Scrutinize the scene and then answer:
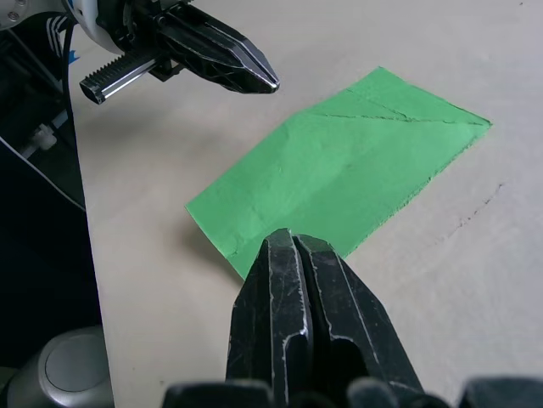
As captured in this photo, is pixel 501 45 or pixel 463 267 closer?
pixel 463 267

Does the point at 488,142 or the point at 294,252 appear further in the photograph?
the point at 488,142

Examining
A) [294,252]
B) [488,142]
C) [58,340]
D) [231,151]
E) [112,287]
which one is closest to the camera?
[294,252]

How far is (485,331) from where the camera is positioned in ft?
0.384

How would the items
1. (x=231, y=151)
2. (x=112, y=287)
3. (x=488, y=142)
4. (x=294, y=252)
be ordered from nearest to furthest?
(x=294, y=252), (x=488, y=142), (x=112, y=287), (x=231, y=151)

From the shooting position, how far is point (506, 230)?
0.135 meters

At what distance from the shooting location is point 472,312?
12.2 cm

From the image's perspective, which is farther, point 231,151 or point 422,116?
point 231,151

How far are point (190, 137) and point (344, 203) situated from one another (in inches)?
5.40

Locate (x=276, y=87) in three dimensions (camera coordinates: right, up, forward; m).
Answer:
(0.003, 0.059, 0.174)

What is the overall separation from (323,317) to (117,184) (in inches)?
8.86

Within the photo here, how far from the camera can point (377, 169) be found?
174mm

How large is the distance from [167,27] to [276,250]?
16.1 cm

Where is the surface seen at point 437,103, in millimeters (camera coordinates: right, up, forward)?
(94, 56, 187)

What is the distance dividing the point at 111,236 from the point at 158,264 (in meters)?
0.050

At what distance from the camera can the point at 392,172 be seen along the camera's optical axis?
0.169 m

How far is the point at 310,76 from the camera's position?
0.805ft

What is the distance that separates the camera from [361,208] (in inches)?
6.40

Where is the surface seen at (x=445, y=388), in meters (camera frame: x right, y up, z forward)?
(0.059, -0.064, 0.111)

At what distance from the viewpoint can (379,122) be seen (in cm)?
19.3

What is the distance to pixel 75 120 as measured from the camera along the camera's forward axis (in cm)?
31.9
